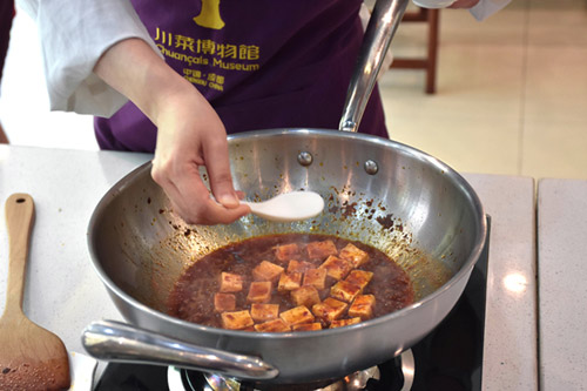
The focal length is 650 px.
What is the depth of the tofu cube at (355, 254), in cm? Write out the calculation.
Edges: (342, 248), (364, 263)
Actual span ≈ 3.0 cm
Apparent span = sqrt((364 - 342)^2 + (263 - 248)^2) = 27 px
Distance = focal length * actual span / apparent span = 650 * 3.0 / 27 = 72.2 cm
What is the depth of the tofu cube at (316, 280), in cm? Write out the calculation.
Edges: (302, 279), (326, 279)
Actual span ≈ 2.5 cm
Apparent span = 326 - 302 = 24 px
Distance = focal length * actual span / apparent span = 650 * 2.5 / 24 = 67.7 cm
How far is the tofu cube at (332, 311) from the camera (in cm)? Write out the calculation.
Edges: (311, 309), (347, 309)
Actual span ≈ 3.5 cm
Apparent span = 347 - 311 = 36 px
Distance = focal length * actual span / apparent span = 650 * 3.5 / 36 = 63.2 cm
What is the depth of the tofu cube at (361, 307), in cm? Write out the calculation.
Edges: (349, 307), (374, 307)
Actual span ≈ 2.5 cm
Apparent span = 374 - 349 = 25 px
Distance = focal length * actual span / apparent span = 650 * 2.5 / 25 = 65.0 cm
